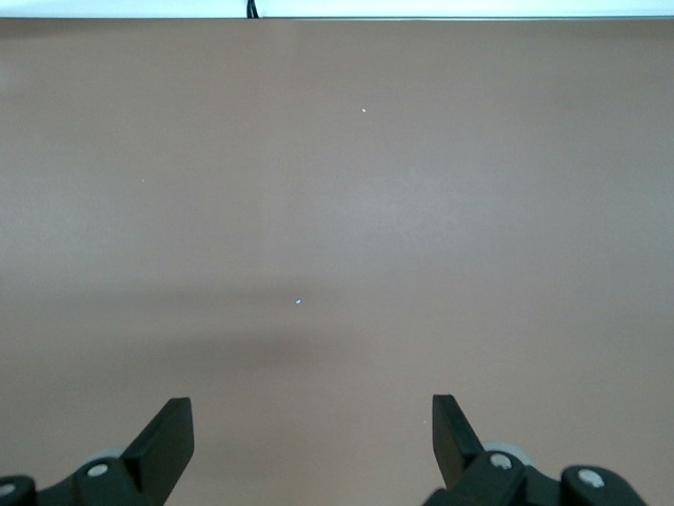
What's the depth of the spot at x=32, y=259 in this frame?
0.601 metres.

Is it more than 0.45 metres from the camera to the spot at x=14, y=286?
yes

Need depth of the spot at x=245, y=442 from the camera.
Roughly 0.611 metres.

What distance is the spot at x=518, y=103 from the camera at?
0.596 metres or so.

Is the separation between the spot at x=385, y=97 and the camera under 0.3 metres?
no

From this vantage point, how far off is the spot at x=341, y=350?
Estimated at 0.607 metres.

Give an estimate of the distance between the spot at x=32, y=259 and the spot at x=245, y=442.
0.419 metres

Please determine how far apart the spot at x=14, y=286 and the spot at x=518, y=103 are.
Around 0.795 metres, point to point.

